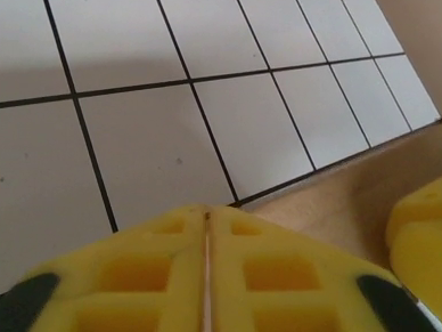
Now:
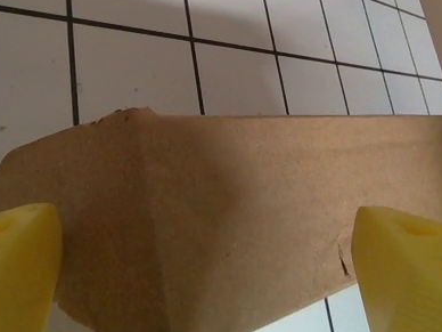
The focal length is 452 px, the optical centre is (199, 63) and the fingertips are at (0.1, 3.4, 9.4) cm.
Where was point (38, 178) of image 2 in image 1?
out of view
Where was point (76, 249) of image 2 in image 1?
out of view
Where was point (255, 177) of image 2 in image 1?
out of view
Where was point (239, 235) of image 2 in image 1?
out of view
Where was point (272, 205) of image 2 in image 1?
out of view
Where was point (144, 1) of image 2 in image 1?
[1, 68]
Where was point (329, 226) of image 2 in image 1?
out of view
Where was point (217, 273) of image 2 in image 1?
out of view
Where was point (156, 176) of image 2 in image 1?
out of view
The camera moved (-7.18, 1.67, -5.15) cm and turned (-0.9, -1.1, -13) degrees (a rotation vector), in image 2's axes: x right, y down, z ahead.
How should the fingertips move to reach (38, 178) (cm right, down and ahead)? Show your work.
In image 1: out of view, so can't triangulate
Depth ≈ 10.7 cm
Right of the camera = (x - centre x) * depth / focal length = (38 - 199) * 10.7 / 452 = -3.8 cm
Down from the camera = (y - centre y) * depth / focal length = (178 - 63) * 10.7 / 452 = 2.7 cm
From the fingertips = (right, down, depth) - fingertips = (-3.8, 2.7, 10.7) - (0.1, 3.4, 9.4) = (-3.9, -0.7, 1.3) cm
Between the fingers? maybe
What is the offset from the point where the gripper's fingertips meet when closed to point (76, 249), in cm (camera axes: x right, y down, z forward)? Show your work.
In image 1: out of view, so can't triangulate
Depth ≈ 9.4 cm
Right of the camera = (x - centre x) * depth / focal length = (76 - 199) * 9.4 / 452 = -2.6 cm
Down from the camera = (y - centre y) * depth / focal length = (249 - 63) * 9.4 / 452 = 3.9 cm
From the fingertips = (right, down, depth) - fingertips = (-2.6, 3.9, 9.4) - (0.1, 3.4, 9.4) = (-2.7, 0.5, 0.0) cm
Between the fingers? maybe
